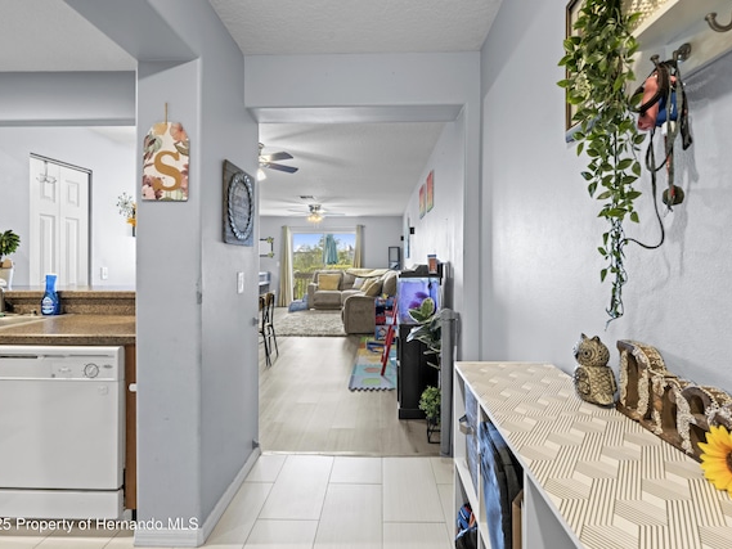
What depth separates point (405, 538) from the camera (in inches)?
78.5

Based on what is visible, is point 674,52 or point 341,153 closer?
point 674,52

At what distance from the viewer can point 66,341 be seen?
209 cm

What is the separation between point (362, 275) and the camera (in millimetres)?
10419

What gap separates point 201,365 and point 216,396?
270mm

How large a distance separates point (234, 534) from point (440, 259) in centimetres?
259

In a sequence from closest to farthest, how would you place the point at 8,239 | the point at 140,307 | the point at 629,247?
the point at 629,247, the point at 140,307, the point at 8,239

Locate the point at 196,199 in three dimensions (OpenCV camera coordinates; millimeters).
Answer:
(-739, -326, 1968)

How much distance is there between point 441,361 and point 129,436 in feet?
5.75

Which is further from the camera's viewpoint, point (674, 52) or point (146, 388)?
point (146, 388)

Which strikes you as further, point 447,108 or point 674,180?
point 447,108

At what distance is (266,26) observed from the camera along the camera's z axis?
2.23 m

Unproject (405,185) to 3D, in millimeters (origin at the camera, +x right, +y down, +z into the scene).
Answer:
(597, -1319, 6625)

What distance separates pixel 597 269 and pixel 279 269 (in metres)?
10.8

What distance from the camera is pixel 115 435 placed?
2.07 meters

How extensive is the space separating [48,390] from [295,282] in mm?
9801

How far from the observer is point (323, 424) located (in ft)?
11.0

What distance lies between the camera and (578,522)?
616 mm

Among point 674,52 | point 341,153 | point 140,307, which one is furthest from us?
point 341,153

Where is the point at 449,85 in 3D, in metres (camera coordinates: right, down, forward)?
(0.47, -1.07, 2.52)

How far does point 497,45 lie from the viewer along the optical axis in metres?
2.13

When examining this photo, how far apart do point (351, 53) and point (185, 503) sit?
2.41 metres

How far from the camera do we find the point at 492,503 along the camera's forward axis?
1128 millimetres
